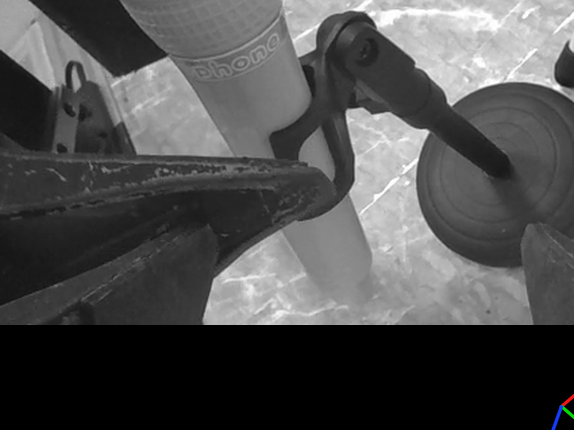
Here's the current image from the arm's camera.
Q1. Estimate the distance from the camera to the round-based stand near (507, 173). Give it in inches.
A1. 12.8 in.

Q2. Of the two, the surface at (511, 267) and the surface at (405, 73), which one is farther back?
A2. The surface at (511, 267).

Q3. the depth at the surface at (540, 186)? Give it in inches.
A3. 12.4 in.

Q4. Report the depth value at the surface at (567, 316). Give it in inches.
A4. 4.0 in.

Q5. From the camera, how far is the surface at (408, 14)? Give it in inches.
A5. 17.1 in.

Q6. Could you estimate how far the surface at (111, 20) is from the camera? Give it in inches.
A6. 8.6 in.

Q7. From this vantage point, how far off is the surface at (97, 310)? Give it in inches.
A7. 3.9 in.

